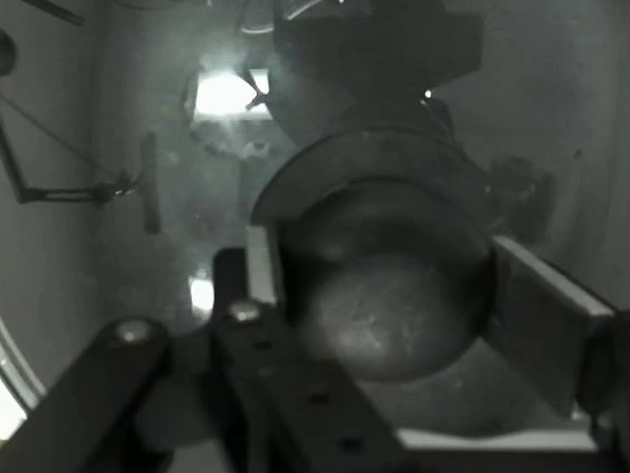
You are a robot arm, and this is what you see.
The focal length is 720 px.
Q1. Measure how far the point at [31, 379] and the point at [564, 288] are from each other. Use millimetres.
A1. 168 mm

Q2. Can you tell if the point at [168, 390] is more than 50 mm away from the camera?
A2. yes

Q3. How far from the point at [327, 239] is the point at [410, 305] in millimetres?
A3. 22 mm

Q4. Tell me the distance from the camera to the point at [410, 305]. Use millimetres.
A4. 157 mm

Q5. Where along the depth axis is the point at [564, 288], counting from the camera in millimetres?
A5. 140 mm

Q6. Please determine whether the point at [31, 379] is closer to the camera than the point at [570, 360].
A6. no

Q7. Can you measure the point at [598, 416] to the point at [168, 390] in millimetres?
A7. 62 mm

Q8. what depth is the point at [598, 416] at
Use millimetres.
A8. 99 mm

